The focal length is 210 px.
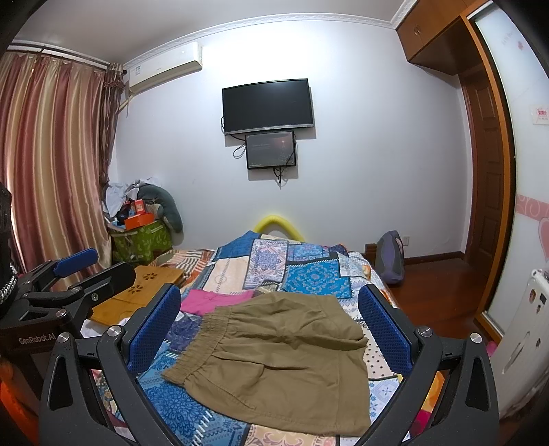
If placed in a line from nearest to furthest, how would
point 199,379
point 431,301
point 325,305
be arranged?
point 199,379
point 325,305
point 431,301

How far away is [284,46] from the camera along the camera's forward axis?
138.0cm

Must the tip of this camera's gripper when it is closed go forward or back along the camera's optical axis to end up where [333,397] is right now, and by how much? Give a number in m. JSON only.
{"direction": "forward", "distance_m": 0.135}

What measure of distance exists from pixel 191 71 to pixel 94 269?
200.5cm

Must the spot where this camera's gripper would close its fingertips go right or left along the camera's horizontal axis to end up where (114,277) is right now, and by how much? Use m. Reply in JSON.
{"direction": "left", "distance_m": 0.101}

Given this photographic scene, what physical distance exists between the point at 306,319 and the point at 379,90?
1915mm

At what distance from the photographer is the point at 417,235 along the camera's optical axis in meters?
1.690

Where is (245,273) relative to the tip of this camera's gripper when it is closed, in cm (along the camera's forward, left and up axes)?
(75.9, 9.9, -15.9)

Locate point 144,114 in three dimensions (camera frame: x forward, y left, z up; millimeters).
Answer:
(1708, 1294, 1176)

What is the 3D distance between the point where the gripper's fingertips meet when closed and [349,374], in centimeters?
36.2

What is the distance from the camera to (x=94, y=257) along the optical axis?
0.570ft

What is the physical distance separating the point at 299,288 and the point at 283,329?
26.2 cm

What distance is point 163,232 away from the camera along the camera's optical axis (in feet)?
5.900

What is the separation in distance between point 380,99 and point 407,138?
0.419m

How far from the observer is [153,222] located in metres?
1.690

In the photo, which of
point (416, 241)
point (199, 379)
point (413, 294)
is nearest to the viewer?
point (199, 379)

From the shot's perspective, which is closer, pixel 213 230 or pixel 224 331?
pixel 224 331

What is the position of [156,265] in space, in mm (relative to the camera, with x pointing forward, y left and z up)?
(1196, 702, -238)

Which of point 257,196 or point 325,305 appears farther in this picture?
point 257,196

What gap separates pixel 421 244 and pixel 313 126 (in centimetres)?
152.8

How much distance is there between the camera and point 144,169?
6.072ft

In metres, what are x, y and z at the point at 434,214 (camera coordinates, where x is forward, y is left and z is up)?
(1.607, -1.624, 0.125)

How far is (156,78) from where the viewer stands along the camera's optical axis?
1.507 m

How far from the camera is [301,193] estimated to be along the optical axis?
1.733 m

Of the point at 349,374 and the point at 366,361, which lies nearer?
the point at 349,374

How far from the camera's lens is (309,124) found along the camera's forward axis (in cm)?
151.2

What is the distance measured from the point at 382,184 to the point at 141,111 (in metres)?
2.485
